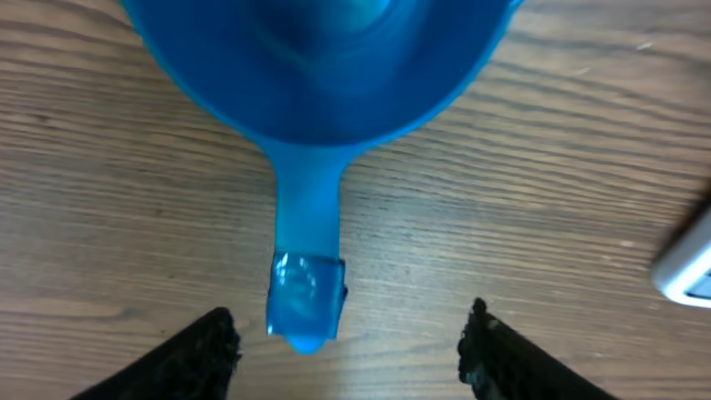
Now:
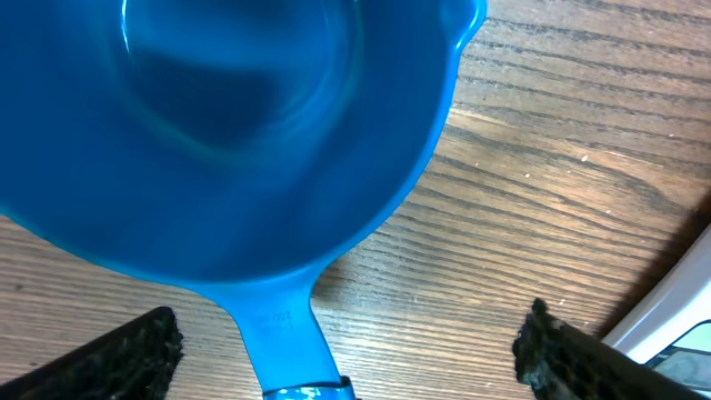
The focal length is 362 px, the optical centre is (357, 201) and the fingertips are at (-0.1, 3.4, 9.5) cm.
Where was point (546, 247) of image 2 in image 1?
[609, 145]
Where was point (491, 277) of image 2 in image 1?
[553, 180]
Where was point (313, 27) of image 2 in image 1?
out of view
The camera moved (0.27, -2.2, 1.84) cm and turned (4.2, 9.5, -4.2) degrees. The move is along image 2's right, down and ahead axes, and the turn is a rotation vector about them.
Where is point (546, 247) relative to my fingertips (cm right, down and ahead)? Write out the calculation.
Same point in image 1: (609, 145)
Lens distortion: small
With the camera's turn undone = (609, 145) rotated by (-4.2, -9.5, 4.2) degrees = (529, 190)
Parallax in y = 190 - 247 = -57 px
Pixels from centre = 190 - 201 = -11 px
Depth = (focal length · move down - pixels from centre · move ahead) / parallax = (362 · (-2.2) - (-11) · 1.84) / (-57) = (-796.4 - (-20.24)) / (-57) = -776.16 / (-57) = 13.6 cm
Right of the camera = (x - centre x) · depth / focal length = (546 - 357) · 13.6 / 362 = 7.1 cm
Down from the camera = (y - centre y) · depth / focal length = (247 - 201) · 13.6 / 362 = 1.7 cm
Offset = (right, down, depth) - fingertips = (7.1, 1.7, 13.6) - (-0.1, 3.4, 9.5) = (7.2, -1.7, 4.1) cm
Between the fingers? no
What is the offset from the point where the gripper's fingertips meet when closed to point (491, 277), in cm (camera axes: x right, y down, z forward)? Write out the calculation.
Same point in image 1: (553, 180)
Lens distortion: small
With the camera's turn undone = (553, 180) rotated by (-4.2, -9.5, 4.2) degrees = (481, 218)
Parallax in y = 218 - 277 = -59 px
Pixels from centre = 218 - 201 = 17 px
Depth = (focal length · move down - pixels from centre · move ahead) / parallax = (362 · (-2.2) - 17 · 1.84) / (-59) = (-796.4 - 31.28) / (-59) = -827.68 / (-59) = 14.0 cm
Right of the camera = (x - centre x) · depth / focal length = (491 - 357) · 14.0 / 362 = 5.2 cm
Down from the camera = (y - centre y) · depth / focal length = (277 - 201) · 14.0 / 362 = 2.9 cm
Offset = (right, down, depth) - fingertips = (5.2, 2.9, 14.0) - (-0.1, 3.4, 9.5) = (5.3, -0.5, 4.5) cm
Between the fingers? no
